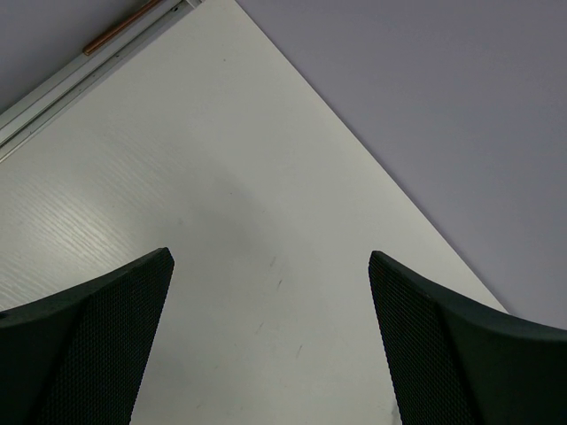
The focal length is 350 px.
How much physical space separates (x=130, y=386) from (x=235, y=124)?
1.188 ft

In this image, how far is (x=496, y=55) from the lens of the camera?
1.185ft

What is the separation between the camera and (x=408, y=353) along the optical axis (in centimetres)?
10.2

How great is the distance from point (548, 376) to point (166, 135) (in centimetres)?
38.9

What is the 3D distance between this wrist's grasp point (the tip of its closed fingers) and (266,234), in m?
0.282

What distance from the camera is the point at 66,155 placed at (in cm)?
32.9

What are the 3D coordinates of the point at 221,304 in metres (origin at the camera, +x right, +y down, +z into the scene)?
(-0.067, 0.100, 0.387)

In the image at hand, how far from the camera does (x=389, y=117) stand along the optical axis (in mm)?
489

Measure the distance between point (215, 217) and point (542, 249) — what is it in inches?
19.94

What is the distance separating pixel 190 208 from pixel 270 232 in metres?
0.104

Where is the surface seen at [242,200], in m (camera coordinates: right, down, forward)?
(-0.048, -0.017, 0.421)

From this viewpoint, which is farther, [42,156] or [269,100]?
[269,100]

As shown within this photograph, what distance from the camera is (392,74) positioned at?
0.436m

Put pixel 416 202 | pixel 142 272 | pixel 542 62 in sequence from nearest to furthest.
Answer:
pixel 142 272, pixel 542 62, pixel 416 202

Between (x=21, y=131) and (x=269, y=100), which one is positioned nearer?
(x=21, y=131)

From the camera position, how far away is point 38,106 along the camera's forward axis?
0.329 m

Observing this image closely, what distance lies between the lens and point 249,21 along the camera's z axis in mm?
469

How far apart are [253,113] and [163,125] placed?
4.71 inches

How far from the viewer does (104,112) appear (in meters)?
0.353

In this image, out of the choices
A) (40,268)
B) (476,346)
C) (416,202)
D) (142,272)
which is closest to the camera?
(476,346)

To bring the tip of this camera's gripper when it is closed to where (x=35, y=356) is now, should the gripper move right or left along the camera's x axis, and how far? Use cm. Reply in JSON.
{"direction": "left", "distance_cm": 4.4}

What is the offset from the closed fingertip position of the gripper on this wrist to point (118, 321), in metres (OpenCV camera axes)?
(-0.043, 0.014, -0.046)

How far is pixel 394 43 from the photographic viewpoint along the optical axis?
0.405 meters

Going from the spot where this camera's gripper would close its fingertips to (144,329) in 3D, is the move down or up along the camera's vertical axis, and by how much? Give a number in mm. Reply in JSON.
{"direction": "down", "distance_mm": 23}

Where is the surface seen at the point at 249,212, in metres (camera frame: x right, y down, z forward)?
(-0.040, -0.003, 0.424)

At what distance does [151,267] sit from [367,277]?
0.424 meters

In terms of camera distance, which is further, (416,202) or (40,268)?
(416,202)
